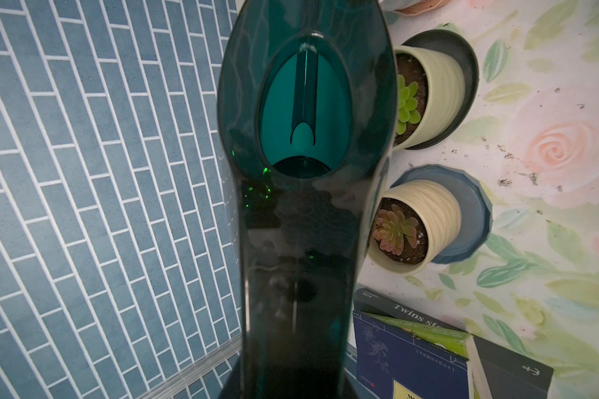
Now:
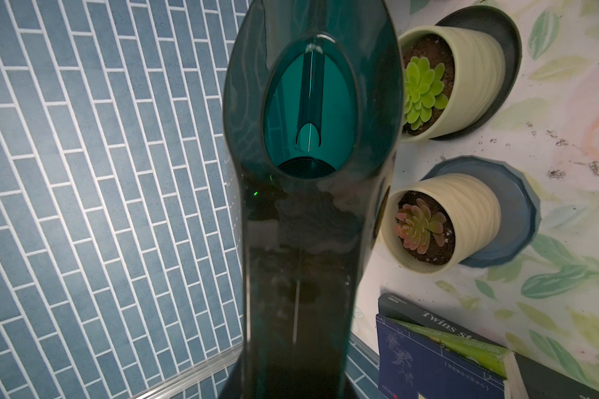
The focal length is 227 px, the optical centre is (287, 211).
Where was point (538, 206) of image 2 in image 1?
[490, 209]
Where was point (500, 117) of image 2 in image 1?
[460, 130]
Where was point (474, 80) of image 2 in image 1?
[442, 99]
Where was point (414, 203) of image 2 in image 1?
[390, 209]
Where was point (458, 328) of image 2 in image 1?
[425, 317]
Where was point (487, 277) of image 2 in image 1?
[449, 271]
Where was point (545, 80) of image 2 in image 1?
[496, 101]
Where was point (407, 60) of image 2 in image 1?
hidden
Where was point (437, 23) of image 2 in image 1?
[406, 41]
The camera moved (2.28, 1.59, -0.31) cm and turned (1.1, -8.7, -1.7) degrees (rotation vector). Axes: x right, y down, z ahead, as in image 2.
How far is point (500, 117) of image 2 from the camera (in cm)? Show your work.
In image 1: (460, 130)
Lens distortion: small
With the camera's turn undone = (460, 130) rotated by (-1.1, 8.7, 1.7) degrees = (523, 130)
Shift in x = 523 - 500 = 23 px
Pixels from centre = 523 - 287 = 236 px
Depth = (focal length * move right - pixels from centre * move ahead) / shift = (227 * 2.28 - 236 * (-0.31)) / 23 = (517.56 - (-73.16)) / 23 = 590.72 / 23 = 25.7 cm
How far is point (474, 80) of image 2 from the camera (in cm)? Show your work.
In image 1: (442, 99)
Lens distortion: small, but non-square pixels can throw off triangulation
Depth by eye ~ 21.3 cm
